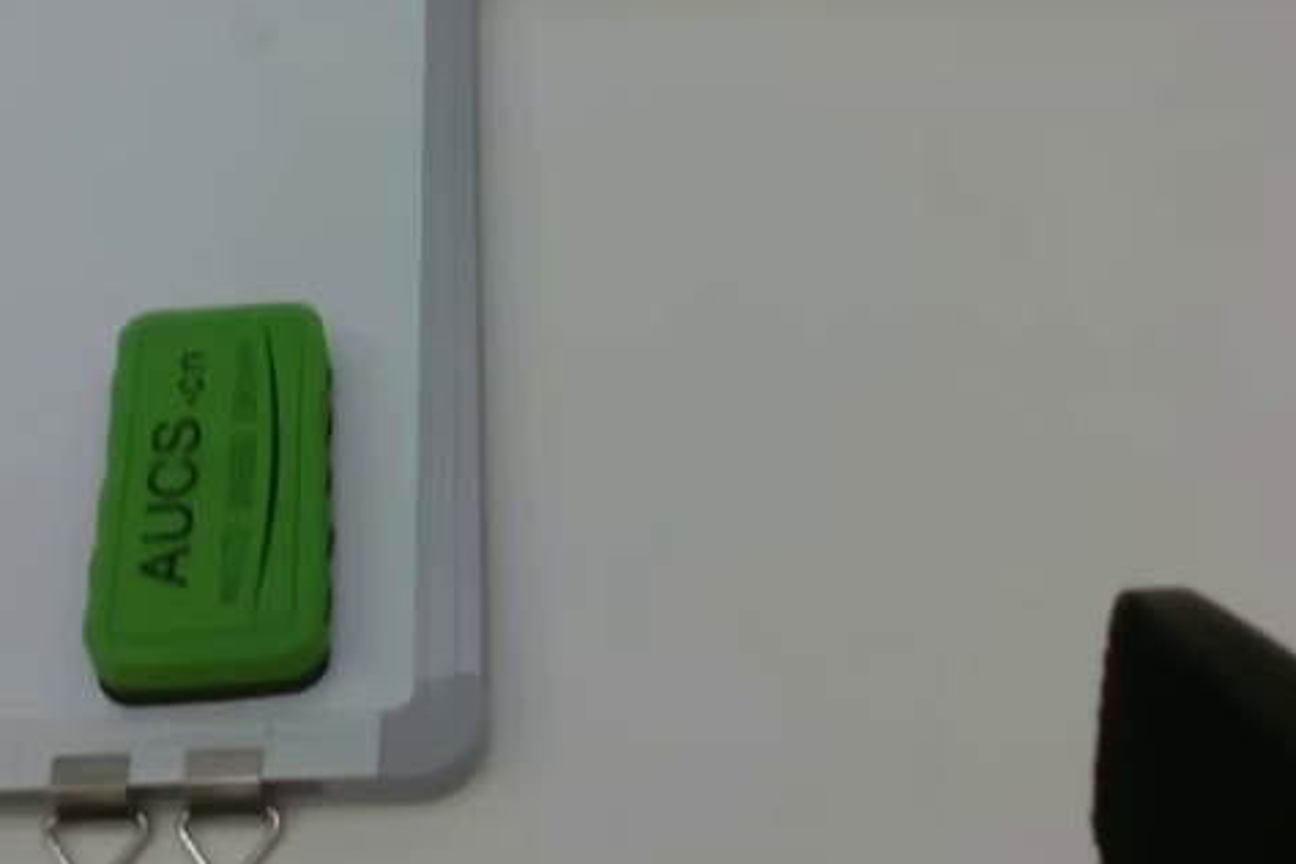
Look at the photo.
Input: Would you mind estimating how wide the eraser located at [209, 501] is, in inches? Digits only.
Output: 2.3
